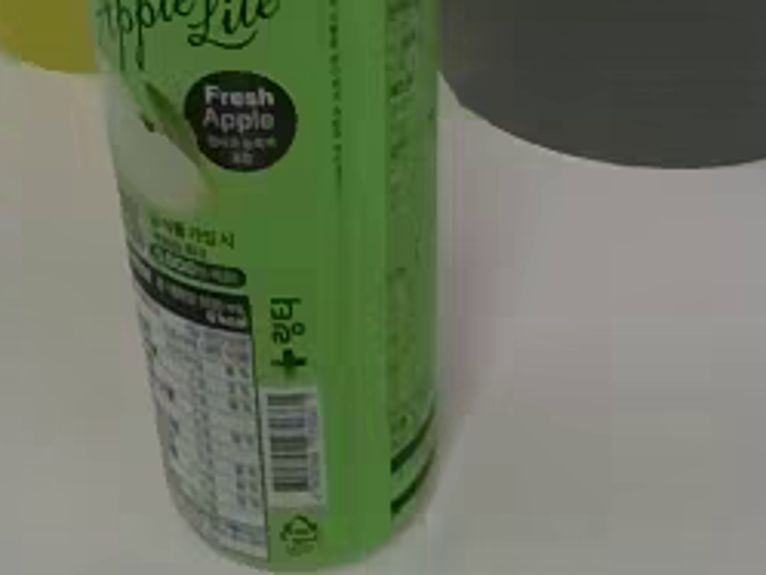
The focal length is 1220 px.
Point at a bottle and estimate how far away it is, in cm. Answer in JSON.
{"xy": [259, 63], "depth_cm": 19.5}
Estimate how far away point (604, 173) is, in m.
0.40
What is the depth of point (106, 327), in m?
0.34
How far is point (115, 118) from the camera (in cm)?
21.7
